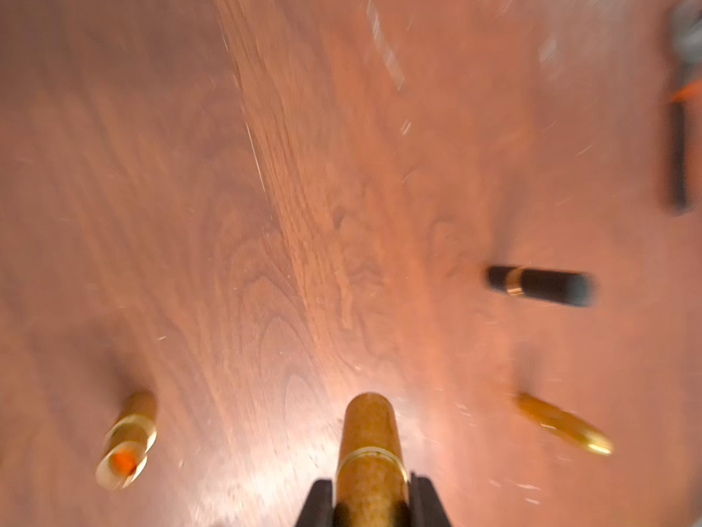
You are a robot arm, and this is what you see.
What's the depth to the point at (189, 192)?
about 24cm
What's the depth to the point at (260, 121)?
about 25cm
What's the depth to the point at (688, 312)?
about 41cm
What's the depth to the point at (18, 262)?
about 21cm
What's the depth to the point at (269, 18)?
about 25cm
What's the depth to the point at (345, 288)?
about 27cm
Need depth of the point at (668, 298) from the camera.
about 40cm
How far off is the point at (260, 121) from the point at (269, 18)?
about 6cm
